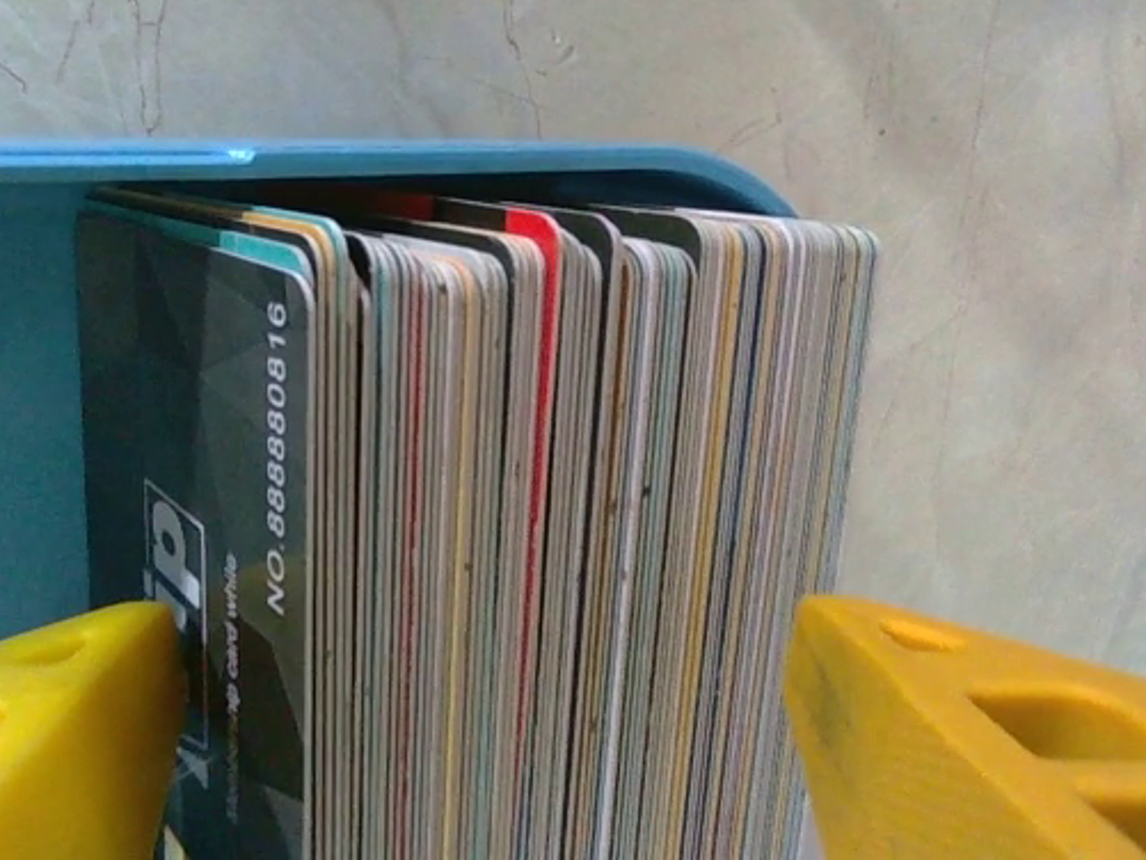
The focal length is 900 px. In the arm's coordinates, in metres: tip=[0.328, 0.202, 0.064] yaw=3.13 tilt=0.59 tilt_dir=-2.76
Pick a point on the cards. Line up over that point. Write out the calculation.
Cards: pixel (483, 518)
Where the gripper would land: (486, 652)
Gap right in the image ≈ -0.004 m
Gap up in the image ≈ 0.019 m
Image right, in the arm's axes = (cos(yaw), sin(yaw)) = (cos(3.13), sin(3.13)) = (-1.000, 0.012)
Image up, in the arm's axes = (-sin(yaw), cos(yaw)) = (-0.012, -1.000)
Move = gap right × image right + gap up × image up = -0.004 × (-1.000, 0.012) + 0.019 × (-0.012, -1.000) = (0.004, -0.019) m
Goal = tip + move = (0.328, 0.202) + (0.004, -0.019) = (0.332, 0.183) m
Distance to move = √(0.004² + (-0.019)²) = 0.019 m
Lined up to begin with (within 0.02 m)? 0.019 < 0.02, so yes
